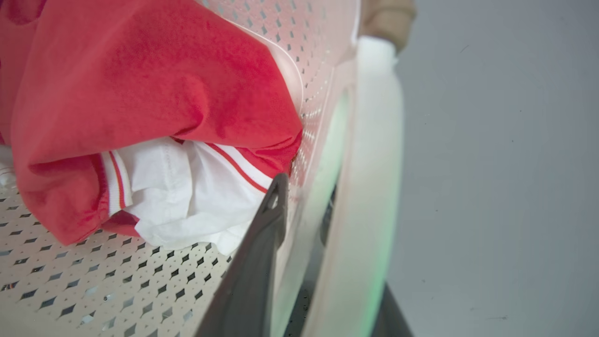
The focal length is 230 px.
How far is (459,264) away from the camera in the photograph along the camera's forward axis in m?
0.263

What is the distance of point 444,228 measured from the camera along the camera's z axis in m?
0.260

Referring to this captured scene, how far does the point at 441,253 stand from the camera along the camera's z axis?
0.262m
